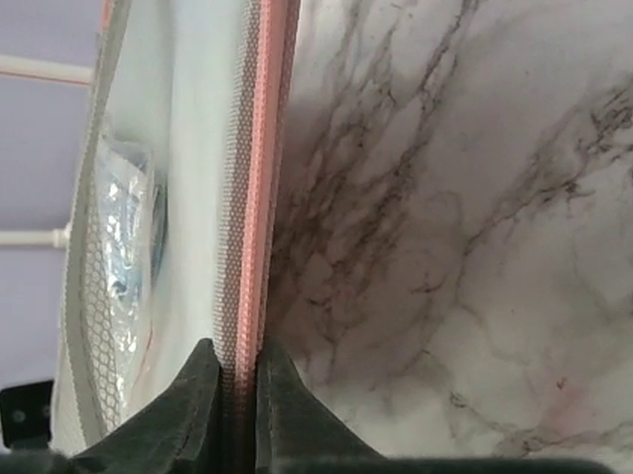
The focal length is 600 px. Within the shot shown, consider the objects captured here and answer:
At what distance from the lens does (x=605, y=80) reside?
29.1 centimetres

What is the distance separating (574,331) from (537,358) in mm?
26

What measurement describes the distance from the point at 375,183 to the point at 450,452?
18.2 centimetres

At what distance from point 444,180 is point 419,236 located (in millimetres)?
39

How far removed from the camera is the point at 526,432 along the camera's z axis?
0.316 meters

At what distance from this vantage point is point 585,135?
11.72 inches

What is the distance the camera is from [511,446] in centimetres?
32.3

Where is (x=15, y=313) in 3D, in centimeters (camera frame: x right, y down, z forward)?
(-48.8, 12.3, 92.0)

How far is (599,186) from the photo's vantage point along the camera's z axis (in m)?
0.291

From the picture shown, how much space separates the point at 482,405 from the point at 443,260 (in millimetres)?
88

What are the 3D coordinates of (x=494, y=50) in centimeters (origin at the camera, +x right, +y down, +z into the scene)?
(9.8, -10.2, 34.1)

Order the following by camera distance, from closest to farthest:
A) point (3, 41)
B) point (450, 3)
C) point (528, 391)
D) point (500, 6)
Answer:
point (528, 391) < point (500, 6) < point (450, 3) < point (3, 41)

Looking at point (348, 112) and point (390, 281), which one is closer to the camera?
point (390, 281)

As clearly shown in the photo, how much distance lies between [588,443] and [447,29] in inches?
9.57

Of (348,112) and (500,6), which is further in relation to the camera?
(348,112)

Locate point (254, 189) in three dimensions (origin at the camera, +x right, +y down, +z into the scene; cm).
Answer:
(-1.3, -1.0, 12.4)

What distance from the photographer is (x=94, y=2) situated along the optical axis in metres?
0.716

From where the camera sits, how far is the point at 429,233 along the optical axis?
1.232ft

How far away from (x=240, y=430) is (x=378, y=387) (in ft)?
1.004

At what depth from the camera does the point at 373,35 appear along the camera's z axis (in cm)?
42.1

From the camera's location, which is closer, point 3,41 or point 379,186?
point 379,186

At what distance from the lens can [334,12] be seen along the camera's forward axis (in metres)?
0.458

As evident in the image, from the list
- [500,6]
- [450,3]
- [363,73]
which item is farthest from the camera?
[363,73]
